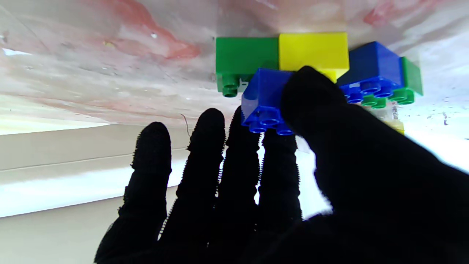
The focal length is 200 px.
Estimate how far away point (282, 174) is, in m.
0.118
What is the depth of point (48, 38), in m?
0.105
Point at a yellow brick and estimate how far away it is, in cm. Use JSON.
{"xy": [315, 50], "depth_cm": 10.0}
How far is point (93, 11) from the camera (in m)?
0.084
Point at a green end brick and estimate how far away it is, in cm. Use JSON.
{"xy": [246, 54], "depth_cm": 10.4}
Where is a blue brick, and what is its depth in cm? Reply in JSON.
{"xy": [373, 78], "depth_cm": 10.5}
